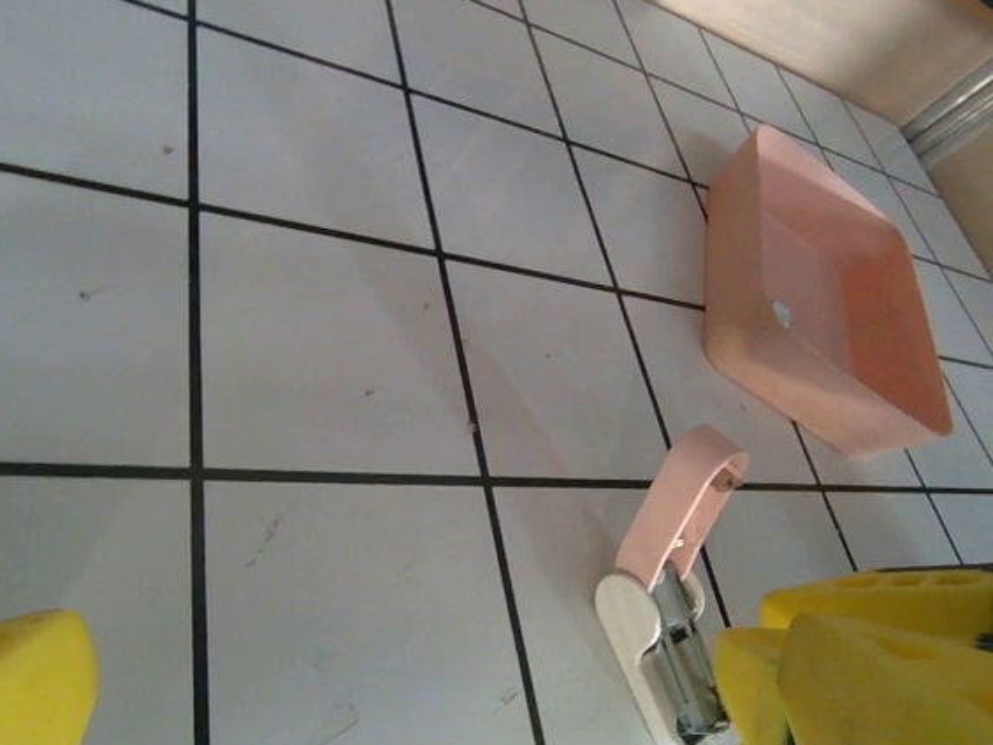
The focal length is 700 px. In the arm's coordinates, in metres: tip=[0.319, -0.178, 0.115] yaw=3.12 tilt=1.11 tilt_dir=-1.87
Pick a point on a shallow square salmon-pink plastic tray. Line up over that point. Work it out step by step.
Shallow square salmon-pink plastic tray: at (814, 318)
Where the gripper would land: (230, 734)
Error right in the image ~ 0.313 m
Error up in the image ~ 0.243 m
Image right, in the arm's axes = (cos(yaw), sin(yaw)) = (cos(3.12), sin(3.12)) = (-1.000, 0.022)
Image up, in the arm's axes = (-sin(yaw), cos(yaw)) = (-0.022, -1.000)
Move = error right * image right + error up * image up = 0.313 * (-1.000, 0.022) + 0.243 * (-0.022, -1.000) = (-0.318, -0.236) m
Goal = tip + move = (0.319, -0.178) + (-0.318, -0.236) = (0.001, -0.414) m
Length of the move = sqrt((-0.318)**2 + (-0.236)**2) = 0.396 m
Lined up already (within 0.02 m)? 0.396 >= 0.02, so no
